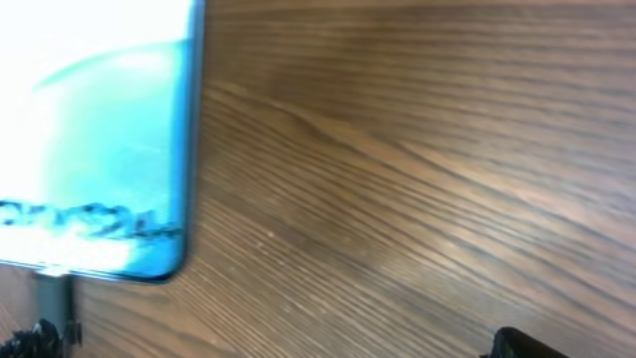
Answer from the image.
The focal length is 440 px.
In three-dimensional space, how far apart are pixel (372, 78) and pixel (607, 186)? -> The estimated distance from pixel (607, 186) to pixel (372, 78) is 13.4 cm.
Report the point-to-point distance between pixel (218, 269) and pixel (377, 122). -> Pixel (218, 269) and pixel (377, 122) are 14.6 cm apart.
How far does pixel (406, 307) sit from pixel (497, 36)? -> The segment joining pixel (497, 36) and pixel (406, 307) has a length of 15.3 cm.
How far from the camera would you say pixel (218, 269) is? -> The distance between the camera and pixel (218, 269) comes out to 29.7 cm.
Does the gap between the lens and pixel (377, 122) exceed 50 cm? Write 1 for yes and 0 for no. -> 0
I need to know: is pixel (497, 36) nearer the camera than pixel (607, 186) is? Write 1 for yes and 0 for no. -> 0
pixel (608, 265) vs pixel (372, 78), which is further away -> In this photo, of pixel (608, 265) and pixel (372, 78), the more distant one is pixel (372, 78).
